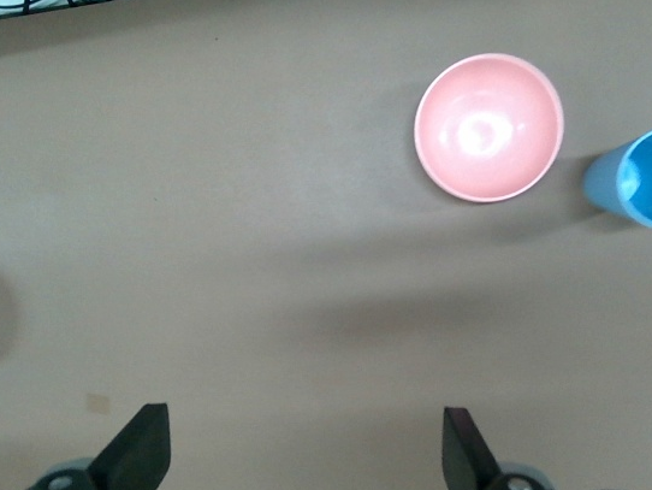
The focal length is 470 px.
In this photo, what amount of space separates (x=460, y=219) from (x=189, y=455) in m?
0.426

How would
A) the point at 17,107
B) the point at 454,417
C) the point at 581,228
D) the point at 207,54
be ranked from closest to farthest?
the point at 454,417, the point at 581,228, the point at 207,54, the point at 17,107

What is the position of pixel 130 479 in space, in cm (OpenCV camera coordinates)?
(-5.2, 6.2, 12.3)

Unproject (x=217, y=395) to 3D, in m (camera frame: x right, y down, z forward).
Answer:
(-0.129, 0.179, 0.555)

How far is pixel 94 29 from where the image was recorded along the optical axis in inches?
21.05

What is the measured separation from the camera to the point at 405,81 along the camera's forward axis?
1.627 feet

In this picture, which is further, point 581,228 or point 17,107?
point 17,107

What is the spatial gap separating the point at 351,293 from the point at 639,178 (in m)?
0.322

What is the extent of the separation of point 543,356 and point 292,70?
1.370 feet

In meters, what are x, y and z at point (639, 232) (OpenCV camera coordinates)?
(0.332, -0.013, 0.479)

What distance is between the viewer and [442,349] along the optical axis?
51.6 centimetres

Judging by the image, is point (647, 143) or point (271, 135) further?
point (271, 135)

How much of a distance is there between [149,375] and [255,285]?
0.568 feet

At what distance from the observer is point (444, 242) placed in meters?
0.506

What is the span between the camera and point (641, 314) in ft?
1.593

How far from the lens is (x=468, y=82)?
0.461 meters

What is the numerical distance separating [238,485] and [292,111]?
1.464 feet

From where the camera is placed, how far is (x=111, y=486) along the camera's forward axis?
0.376 feet

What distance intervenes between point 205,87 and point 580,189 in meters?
0.424

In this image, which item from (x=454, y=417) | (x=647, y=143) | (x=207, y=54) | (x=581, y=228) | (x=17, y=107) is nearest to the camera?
(x=454, y=417)

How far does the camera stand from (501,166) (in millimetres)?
472

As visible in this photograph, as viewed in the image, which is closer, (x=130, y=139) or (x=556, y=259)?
(x=556, y=259)

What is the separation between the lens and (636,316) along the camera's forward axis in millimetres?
486
